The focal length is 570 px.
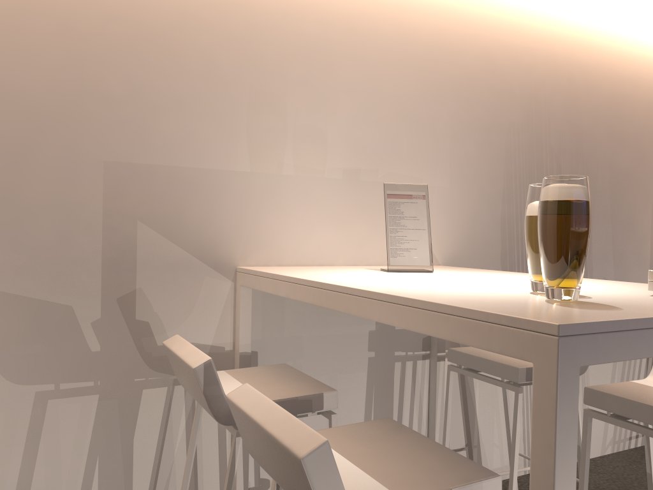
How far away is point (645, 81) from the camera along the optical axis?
3324 mm

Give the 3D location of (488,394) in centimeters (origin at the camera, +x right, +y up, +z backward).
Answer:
(80, -74, -280)

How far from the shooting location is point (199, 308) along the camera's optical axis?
2119 millimetres

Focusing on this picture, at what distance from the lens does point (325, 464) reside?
3.06 feet

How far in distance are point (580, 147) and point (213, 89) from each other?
2042 millimetres

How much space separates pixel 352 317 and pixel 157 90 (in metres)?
1.19

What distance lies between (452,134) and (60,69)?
167 centimetres

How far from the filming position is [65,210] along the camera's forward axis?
1896 millimetres

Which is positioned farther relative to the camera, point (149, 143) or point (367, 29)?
point (367, 29)

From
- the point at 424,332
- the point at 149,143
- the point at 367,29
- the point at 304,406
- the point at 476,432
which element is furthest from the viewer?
the point at 476,432

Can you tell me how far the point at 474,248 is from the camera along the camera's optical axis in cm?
274

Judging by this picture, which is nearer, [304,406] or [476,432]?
[304,406]

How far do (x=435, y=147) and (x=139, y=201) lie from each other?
1349 mm

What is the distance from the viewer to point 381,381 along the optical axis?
2507 mm

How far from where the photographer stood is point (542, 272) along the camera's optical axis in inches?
47.3

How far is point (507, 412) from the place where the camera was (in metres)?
2.57

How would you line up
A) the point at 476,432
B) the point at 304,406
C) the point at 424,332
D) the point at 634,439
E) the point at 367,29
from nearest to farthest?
the point at 424,332, the point at 304,406, the point at 367,29, the point at 476,432, the point at 634,439

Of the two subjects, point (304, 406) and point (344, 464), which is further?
point (304, 406)

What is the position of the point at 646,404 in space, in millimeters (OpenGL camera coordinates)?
(930, -463, -1641)

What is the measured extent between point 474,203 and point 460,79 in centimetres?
59

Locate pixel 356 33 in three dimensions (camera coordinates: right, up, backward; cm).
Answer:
(13, 90, -240)

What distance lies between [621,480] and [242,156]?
8.20 feet

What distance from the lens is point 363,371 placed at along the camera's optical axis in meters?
2.46
